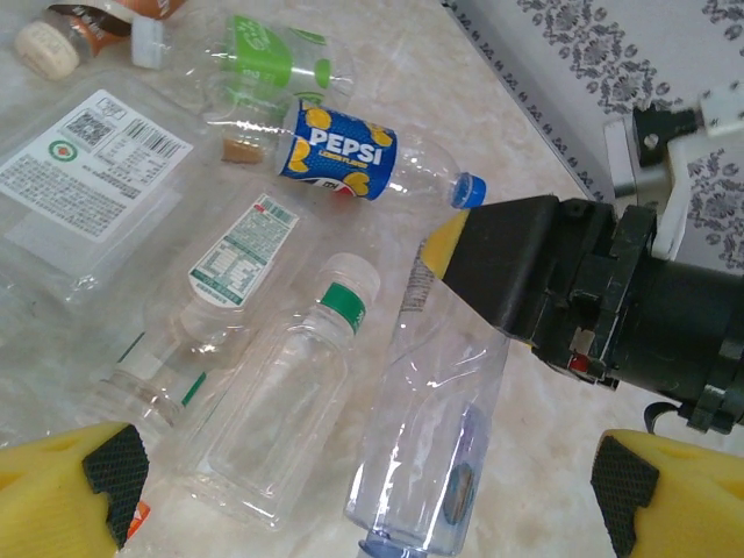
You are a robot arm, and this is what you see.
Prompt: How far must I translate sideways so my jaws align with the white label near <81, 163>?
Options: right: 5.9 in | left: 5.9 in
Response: left: 5.9 in

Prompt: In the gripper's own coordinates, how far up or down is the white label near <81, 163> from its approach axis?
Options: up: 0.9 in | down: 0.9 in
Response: up: 0.9 in

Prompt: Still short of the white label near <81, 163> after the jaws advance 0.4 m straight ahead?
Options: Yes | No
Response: No

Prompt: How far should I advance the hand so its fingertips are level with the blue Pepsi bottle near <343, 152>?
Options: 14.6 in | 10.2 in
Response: 10.2 in

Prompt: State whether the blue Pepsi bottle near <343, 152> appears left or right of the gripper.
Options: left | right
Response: left

